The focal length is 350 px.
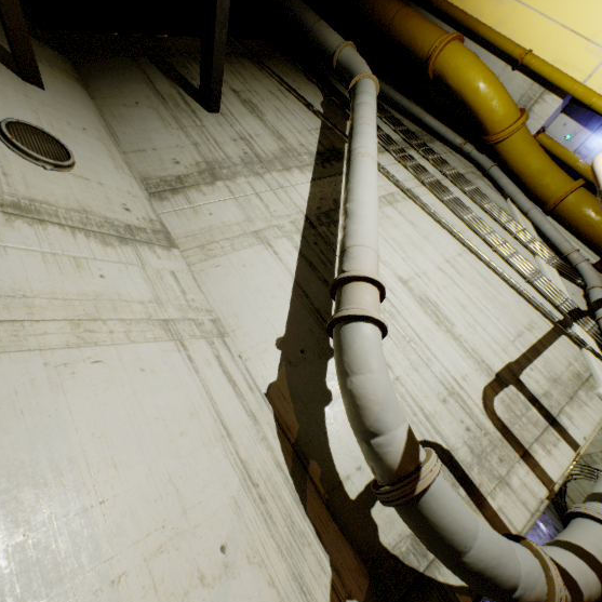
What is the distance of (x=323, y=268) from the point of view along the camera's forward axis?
218 inches

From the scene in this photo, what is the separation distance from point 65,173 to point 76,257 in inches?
61.8

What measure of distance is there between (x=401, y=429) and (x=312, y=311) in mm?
2273

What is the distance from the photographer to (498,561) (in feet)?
9.59

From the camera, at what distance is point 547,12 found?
713 centimetres

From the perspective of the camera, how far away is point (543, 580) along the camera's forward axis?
3.08m

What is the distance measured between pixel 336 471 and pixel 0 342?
333 cm

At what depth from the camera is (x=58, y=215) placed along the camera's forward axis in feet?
11.9

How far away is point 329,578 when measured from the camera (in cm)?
310

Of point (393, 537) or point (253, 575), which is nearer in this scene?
point (253, 575)

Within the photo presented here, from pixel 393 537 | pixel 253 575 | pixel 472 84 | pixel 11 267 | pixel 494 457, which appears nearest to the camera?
pixel 253 575

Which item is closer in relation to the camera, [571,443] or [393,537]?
[393,537]

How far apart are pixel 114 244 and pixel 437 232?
5.79 meters

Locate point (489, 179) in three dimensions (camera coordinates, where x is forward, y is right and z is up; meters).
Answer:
(8.88, 4.79, 3.11)

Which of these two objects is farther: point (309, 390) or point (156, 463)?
point (309, 390)

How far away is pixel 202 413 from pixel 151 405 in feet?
1.68

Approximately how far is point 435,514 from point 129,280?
3664mm

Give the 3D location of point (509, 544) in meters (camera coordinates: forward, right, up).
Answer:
(3.13, 1.80, -2.10)

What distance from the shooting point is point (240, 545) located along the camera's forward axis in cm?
271

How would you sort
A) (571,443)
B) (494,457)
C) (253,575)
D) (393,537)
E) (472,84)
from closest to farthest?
(253,575) < (393,537) < (494,457) < (571,443) < (472,84)

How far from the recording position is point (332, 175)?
7.08 meters

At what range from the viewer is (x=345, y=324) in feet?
11.7

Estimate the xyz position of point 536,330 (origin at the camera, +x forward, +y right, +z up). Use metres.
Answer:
(6.14, 4.07, -0.49)
